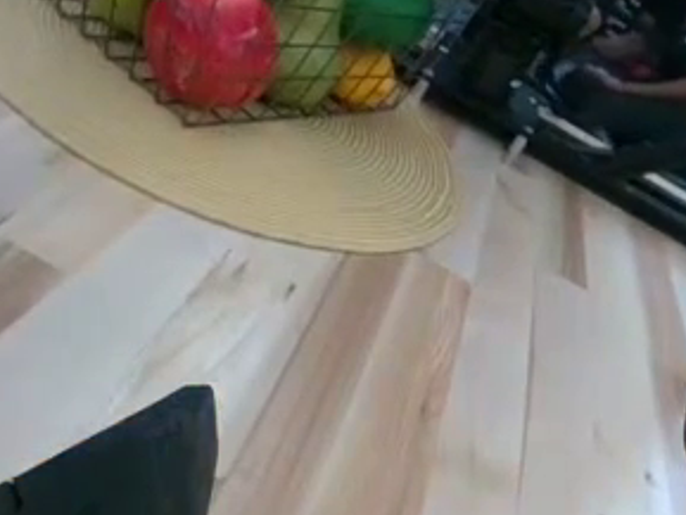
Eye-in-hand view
What is the distance between the camera and pixel 1,138?
A. 17.2 cm B. 11.5 cm C. 38.6 cm D. 25.8 cm
C
How far from the camera would you say pixel 551,264 is?
A. 56.2 cm B. 29.4 cm
A
I'm trying to figure out if pixel 615,475 or pixel 307,169 is closer to the camera. Which?
A. pixel 615,475 B. pixel 307,169
A
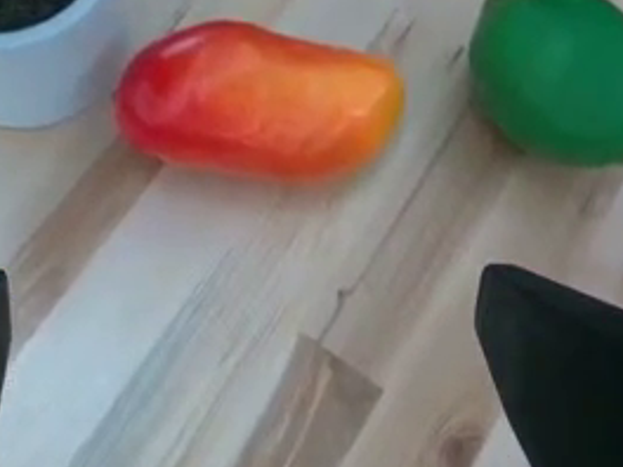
What is the distance between the camera and pixel 569,262?
A. 72.5 cm B. 36.2 cm C. 145.3 cm
B
How far from the camera would you say pixel 612,260 is?
A. 17.5 cm B. 76.5 cm C. 8.4 cm D. 36.6 cm
D
I'm trying to figure out if pixel 588,380 or pixel 319,229 is closer to the camera. Which?
A. pixel 319,229 B. pixel 588,380
B
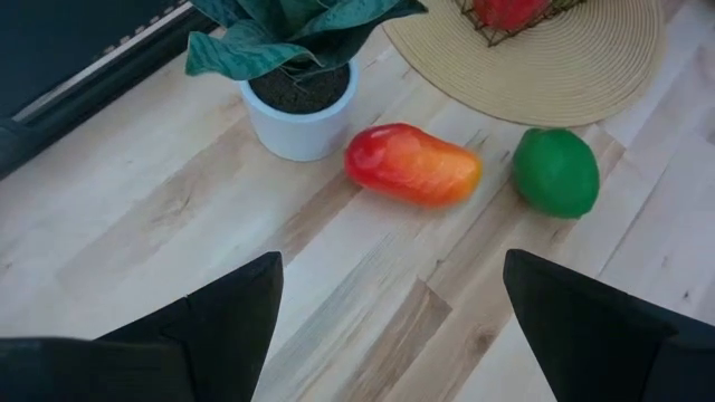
What is the distance between the camera and pixel 206,302?
A. 26.7 cm B. 13.9 cm C. 7.3 cm
C
How far from the camera would you say pixel 178,328 is?
A. 3.5 cm B. 2.0 cm C. 6.2 cm
C
I'm trying to figure out if pixel 266,245 or pixel 339,20 is closer to the camera. Which?
A. pixel 266,245 B. pixel 339,20
B
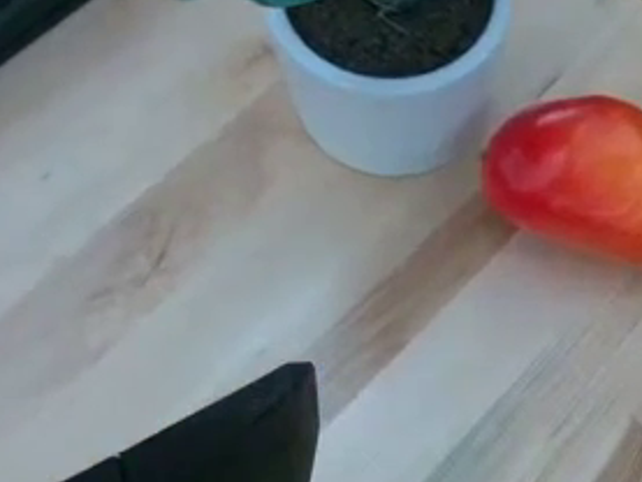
What is the distance between the camera and pixel 114,165?
A. 186.7 cm B. 62.5 cm C. 108.0 cm D. 36.2 cm
D
How far from the camera would you say pixel 54,279 is?
A. 68.5 cm B. 17.6 cm C. 34.7 cm D. 8.9 cm
C
I'm trying to figure out if pixel 399,434 or pixel 216,450 is closer to the camera. Which?
A. pixel 216,450 B. pixel 399,434
A
